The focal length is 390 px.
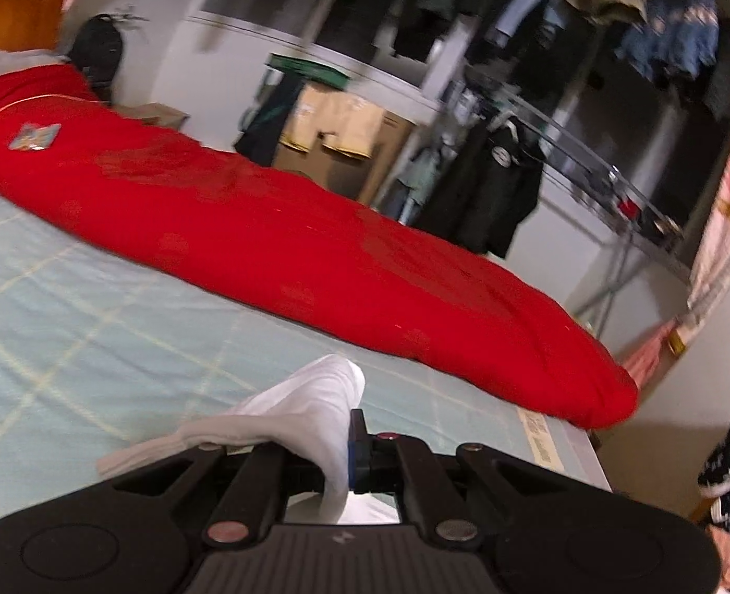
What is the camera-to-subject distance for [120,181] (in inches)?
21.30

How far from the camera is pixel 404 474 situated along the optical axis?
8.5 centimetres

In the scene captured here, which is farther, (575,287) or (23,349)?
(575,287)

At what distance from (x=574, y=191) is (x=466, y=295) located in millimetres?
2102

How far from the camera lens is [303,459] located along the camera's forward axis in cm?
9.2

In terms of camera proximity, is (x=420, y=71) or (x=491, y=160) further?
(x=420, y=71)

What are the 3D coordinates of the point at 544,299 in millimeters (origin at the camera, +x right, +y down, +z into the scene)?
(422, 0, 848)

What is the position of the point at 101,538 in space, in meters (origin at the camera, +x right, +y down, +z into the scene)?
(-0.044, 0.040, 0.045)

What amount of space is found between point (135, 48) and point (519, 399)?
237.8 cm

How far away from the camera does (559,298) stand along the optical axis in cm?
256.8

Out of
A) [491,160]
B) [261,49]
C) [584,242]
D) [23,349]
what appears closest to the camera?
[23,349]

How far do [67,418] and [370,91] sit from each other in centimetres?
224.1

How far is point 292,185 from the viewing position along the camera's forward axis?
85.1 cm

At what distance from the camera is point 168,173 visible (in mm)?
636

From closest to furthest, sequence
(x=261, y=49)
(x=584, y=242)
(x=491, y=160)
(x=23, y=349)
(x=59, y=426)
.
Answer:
(x=59, y=426)
(x=23, y=349)
(x=491, y=160)
(x=261, y=49)
(x=584, y=242)

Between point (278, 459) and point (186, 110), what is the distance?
100.82 inches

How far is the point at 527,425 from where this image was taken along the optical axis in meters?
0.653

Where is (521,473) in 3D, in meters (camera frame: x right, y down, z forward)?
(0.037, 0.040, 0.078)

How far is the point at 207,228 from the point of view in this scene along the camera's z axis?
0.553 meters

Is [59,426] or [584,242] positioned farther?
[584,242]

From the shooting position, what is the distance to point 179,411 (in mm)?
358

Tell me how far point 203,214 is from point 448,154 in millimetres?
1468

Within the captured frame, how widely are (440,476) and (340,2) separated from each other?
2.538m
